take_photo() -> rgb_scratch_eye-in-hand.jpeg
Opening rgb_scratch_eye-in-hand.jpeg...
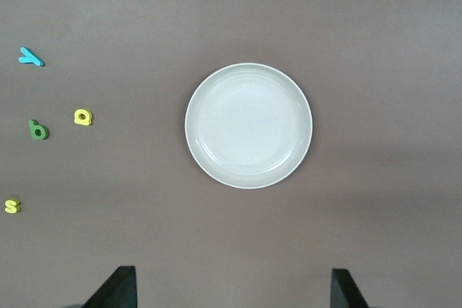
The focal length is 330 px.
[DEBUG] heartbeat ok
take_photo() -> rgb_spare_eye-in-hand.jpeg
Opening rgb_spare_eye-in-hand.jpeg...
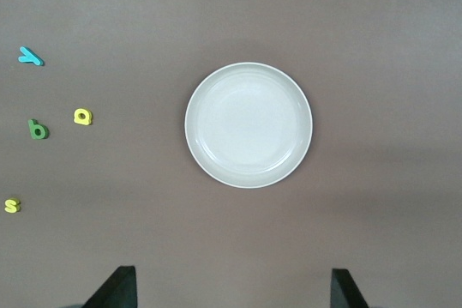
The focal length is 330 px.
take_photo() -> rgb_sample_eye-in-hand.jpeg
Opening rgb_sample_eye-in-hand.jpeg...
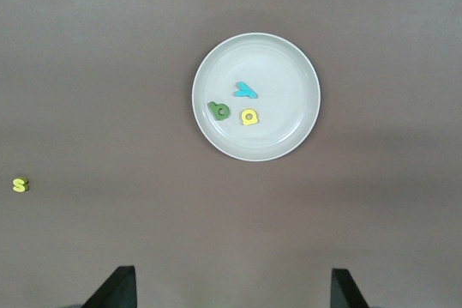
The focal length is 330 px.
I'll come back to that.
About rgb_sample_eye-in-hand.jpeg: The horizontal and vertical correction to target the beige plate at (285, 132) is 5.9 centimetres to the right and 5.2 centimetres up.
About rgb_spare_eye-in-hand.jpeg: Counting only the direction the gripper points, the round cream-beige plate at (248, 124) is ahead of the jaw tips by 38.1 centimetres.
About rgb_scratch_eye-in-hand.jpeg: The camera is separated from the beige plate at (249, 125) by 53.5 centimetres.
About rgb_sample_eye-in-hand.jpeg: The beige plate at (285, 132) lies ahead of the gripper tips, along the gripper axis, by 38.8 centimetres.
